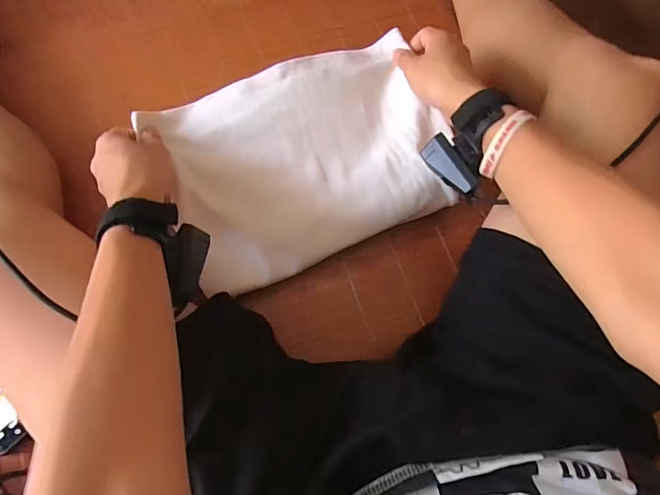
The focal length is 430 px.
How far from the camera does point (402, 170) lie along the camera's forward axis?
0.486 metres

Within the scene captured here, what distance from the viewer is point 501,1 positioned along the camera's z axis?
0.580 meters

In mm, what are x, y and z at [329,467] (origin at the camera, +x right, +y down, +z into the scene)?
(0, 147, 290)

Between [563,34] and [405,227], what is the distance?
0.282 m

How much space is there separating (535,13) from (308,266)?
0.416 m

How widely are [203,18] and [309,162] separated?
0.374 meters

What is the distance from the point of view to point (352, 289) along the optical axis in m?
0.499

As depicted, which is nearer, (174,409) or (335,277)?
(174,409)

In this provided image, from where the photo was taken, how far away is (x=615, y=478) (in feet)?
0.960

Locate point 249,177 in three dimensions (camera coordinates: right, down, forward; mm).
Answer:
(-88, -77, 476)

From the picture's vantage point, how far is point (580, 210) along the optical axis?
298mm

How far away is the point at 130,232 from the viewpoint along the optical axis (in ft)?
1.075

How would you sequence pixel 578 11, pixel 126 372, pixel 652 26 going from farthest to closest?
pixel 578 11
pixel 652 26
pixel 126 372

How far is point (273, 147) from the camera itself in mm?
486

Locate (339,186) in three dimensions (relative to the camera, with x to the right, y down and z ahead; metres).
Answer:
(0.011, -0.068, 0.486)

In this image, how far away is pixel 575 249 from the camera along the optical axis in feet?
0.987

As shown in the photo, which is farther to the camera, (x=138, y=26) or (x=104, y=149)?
(x=138, y=26)

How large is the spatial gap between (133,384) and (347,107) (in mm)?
369

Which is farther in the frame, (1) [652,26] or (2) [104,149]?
(1) [652,26]

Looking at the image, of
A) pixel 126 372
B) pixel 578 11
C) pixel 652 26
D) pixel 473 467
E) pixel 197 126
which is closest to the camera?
pixel 126 372

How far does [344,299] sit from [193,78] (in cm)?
40.4

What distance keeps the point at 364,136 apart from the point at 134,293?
31.0 cm

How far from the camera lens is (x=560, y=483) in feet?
0.937
